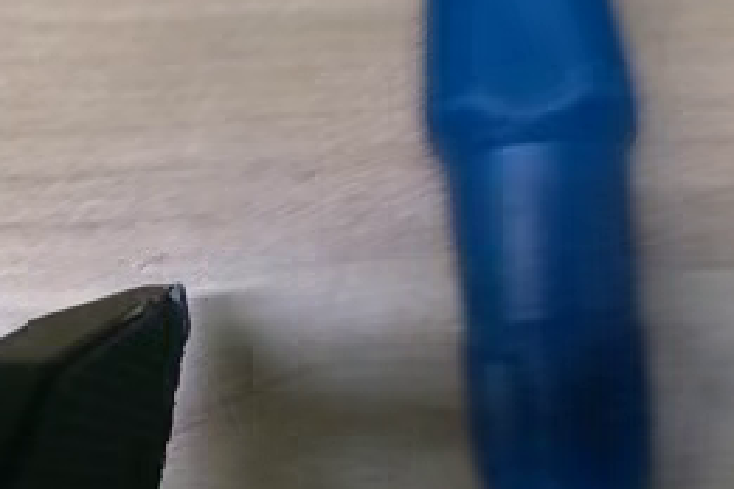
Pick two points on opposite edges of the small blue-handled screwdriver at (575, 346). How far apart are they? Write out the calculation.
Actual size ≈ 1.7 cm
Edge pixels: (464, 358), (643, 339)
Apparent size = sqrt((643 - 464)^2 + (358 - 339)^2) = 180 px
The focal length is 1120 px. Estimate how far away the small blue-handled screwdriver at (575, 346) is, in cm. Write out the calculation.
Depth = focal length * actual size / apparent size = 1120 * 1.7 / 180 = 10.6 cm
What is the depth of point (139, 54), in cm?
12.1
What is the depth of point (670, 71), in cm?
11.7
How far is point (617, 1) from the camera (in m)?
0.119
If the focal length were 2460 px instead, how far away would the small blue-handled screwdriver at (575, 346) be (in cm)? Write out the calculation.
Depth = focal length * actual size / apparent size = 2460 * 1.7 / 180 = 23.2 cm
